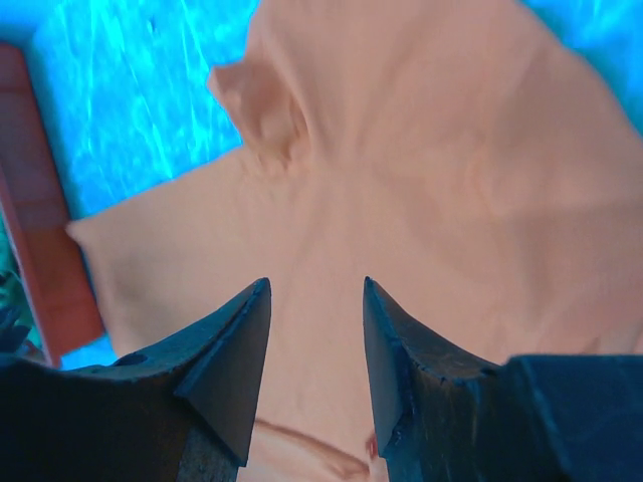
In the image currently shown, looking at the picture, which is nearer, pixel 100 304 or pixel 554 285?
pixel 554 285

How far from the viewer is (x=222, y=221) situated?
0.36 m

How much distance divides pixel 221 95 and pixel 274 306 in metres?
0.17

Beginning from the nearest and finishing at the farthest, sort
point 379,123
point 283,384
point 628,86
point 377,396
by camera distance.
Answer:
point 377,396 < point 628,86 < point 379,123 < point 283,384

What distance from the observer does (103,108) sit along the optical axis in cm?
43.0

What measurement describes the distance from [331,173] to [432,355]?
21.1 cm

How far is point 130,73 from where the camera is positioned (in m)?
0.39

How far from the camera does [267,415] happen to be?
38.2cm

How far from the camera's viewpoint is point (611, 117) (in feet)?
0.59

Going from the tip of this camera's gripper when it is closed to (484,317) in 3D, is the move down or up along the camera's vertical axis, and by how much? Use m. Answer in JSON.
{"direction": "down", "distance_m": 0.029}

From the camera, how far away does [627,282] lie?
0.19m

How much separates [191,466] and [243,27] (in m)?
0.30

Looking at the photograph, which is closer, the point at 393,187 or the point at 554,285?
the point at 554,285

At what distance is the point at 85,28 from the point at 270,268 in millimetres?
336

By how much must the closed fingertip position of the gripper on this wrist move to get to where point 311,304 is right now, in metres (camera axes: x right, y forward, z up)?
(-0.009, 0.165, -0.034)

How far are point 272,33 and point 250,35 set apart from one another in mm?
21

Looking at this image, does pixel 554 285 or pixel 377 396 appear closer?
pixel 377 396

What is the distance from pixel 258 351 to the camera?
126 millimetres

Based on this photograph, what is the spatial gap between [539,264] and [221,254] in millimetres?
264

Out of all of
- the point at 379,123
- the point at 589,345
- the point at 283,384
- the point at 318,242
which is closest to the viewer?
the point at 589,345

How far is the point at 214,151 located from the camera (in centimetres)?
34.1

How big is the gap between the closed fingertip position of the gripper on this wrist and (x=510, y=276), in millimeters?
130

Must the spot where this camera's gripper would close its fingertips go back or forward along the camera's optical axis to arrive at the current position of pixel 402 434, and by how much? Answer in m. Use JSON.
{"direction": "back", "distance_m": 0.082}

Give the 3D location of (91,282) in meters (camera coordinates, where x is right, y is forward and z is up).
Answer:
(-0.332, 0.548, -0.061)

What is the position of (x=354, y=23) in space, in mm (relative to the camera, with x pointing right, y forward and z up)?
(15, 242, 133)

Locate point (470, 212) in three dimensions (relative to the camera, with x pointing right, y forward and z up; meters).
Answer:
(0.081, 0.227, 0.015)

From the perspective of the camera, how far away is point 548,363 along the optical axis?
3.3 centimetres
